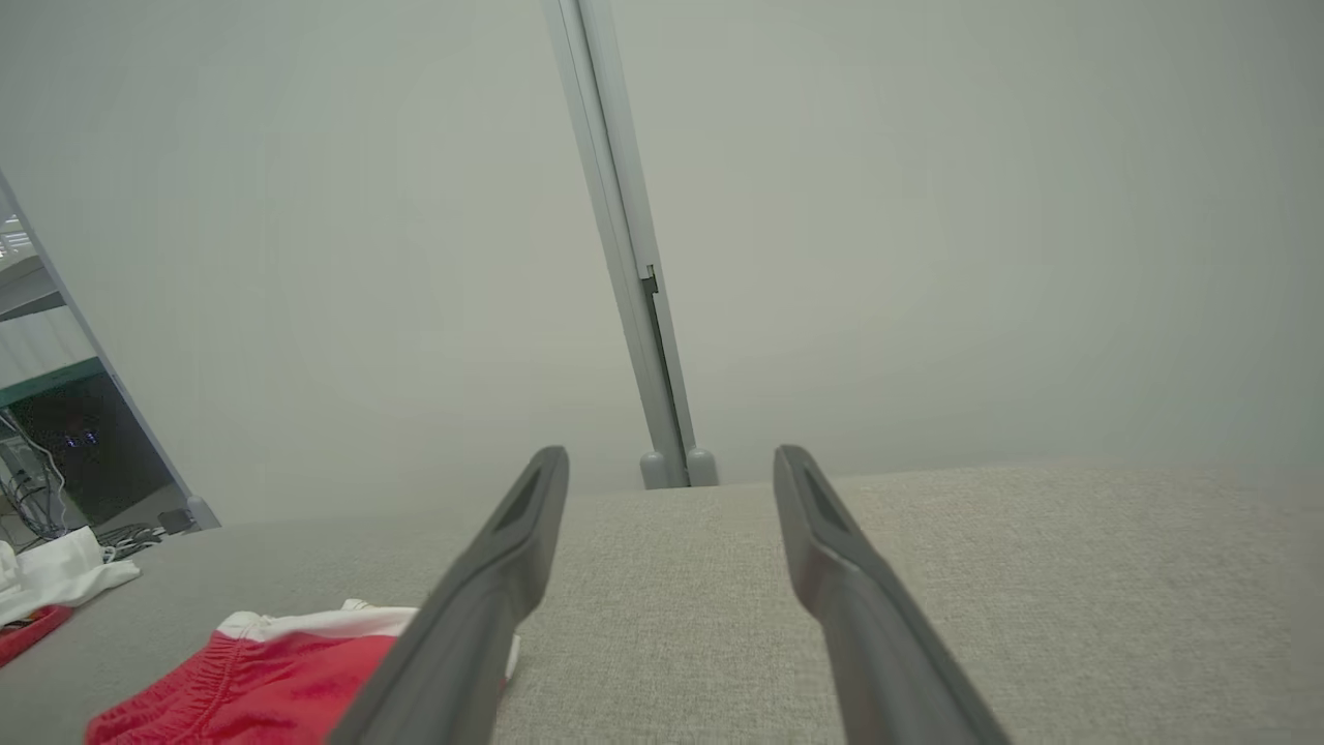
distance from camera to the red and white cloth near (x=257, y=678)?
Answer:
~240 mm
